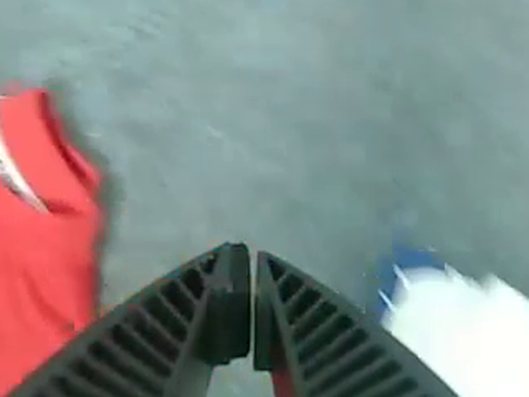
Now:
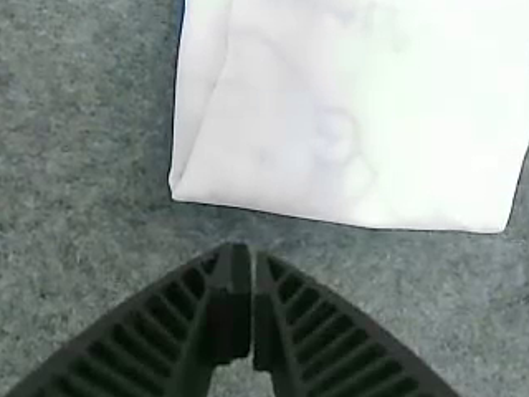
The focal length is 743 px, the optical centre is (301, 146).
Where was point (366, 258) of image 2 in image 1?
out of view
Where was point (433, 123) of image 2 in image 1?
out of view
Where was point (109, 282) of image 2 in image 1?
out of view
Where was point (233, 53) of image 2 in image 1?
out of view
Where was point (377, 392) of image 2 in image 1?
on the gripper
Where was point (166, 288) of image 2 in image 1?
on the gripper
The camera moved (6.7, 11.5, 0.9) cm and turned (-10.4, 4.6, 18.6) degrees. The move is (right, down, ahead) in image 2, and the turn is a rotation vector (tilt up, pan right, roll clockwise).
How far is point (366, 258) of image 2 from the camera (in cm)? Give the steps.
Same point in image 1: out of view, so can't triangulate
Estimated depth ≈ 33.8 cm
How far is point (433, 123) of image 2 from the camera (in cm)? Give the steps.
Same point in image 1: out of view, so can't triangulate
Estimated depth ≈ 30.5 cm
